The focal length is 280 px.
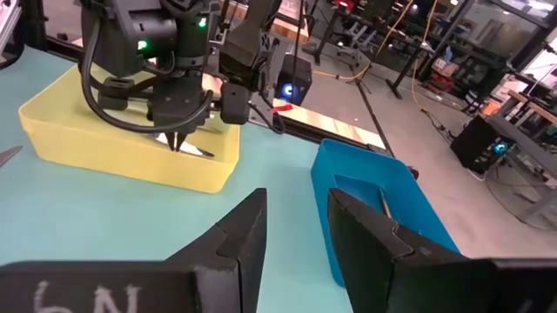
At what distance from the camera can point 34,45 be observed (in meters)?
0.478

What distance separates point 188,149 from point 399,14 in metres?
3.969

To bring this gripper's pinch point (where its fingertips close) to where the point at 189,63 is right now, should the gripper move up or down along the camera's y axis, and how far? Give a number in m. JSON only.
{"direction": "up", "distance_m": 0.124}

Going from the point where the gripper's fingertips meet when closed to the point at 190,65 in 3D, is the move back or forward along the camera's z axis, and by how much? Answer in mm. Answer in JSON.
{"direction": "forward", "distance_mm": 213}

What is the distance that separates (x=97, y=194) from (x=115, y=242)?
0.237ft

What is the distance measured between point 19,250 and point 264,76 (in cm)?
39.7

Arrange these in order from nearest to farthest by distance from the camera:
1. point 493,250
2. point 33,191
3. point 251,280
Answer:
point 251,280
point 33,191
point 493,250

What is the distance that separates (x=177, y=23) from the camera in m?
0.286

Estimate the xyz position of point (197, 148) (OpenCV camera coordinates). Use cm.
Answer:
(-12.7, -1.2, 46.4)

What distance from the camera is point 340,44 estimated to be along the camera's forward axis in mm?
4187

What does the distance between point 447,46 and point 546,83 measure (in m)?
1.365

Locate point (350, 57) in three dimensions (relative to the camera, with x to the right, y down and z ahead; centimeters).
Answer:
(116.2, -152.1, 439.4)

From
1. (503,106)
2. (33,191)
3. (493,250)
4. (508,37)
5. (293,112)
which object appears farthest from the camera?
(508,37)

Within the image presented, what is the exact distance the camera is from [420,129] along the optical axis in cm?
355.5

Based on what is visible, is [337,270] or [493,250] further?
[493,250]

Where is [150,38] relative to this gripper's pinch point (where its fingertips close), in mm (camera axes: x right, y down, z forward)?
(-125, -126, 149)

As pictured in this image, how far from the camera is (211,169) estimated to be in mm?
374

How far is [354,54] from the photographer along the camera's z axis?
4.332 metres

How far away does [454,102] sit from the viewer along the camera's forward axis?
15.736 feet

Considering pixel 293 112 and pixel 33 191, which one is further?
pixel 293 112

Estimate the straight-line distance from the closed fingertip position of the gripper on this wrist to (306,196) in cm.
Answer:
37.1

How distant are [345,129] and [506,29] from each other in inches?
190.82

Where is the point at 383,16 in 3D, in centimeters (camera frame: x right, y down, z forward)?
(136.9, -177.1, 356.7)

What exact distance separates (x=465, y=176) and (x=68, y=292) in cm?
352.9

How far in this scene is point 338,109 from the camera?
10.231ft

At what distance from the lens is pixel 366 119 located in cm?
318.4

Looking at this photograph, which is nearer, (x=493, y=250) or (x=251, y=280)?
(x=251, y=280)
